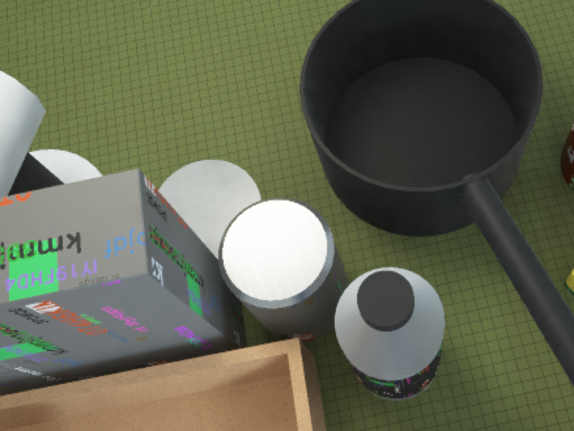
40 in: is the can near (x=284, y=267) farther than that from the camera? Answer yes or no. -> no
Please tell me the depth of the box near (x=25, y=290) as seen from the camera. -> 14.0 in
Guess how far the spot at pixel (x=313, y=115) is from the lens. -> 21.3 in
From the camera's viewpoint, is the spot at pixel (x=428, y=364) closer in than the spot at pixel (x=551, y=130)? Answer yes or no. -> yes
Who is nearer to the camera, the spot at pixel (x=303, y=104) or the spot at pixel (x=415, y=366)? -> the spot at pixel (x=415, y=366)
